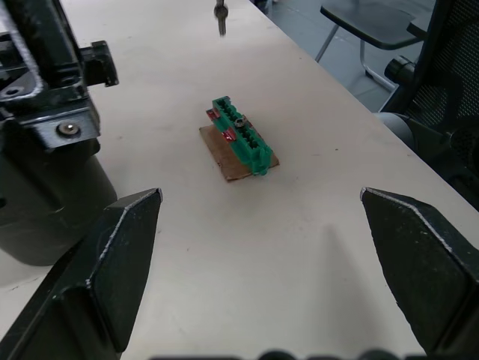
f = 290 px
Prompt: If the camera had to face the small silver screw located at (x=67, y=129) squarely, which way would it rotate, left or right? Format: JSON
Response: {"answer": "left"}

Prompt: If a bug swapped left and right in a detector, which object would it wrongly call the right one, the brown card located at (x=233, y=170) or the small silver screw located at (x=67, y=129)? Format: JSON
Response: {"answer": "the small silver screw"}

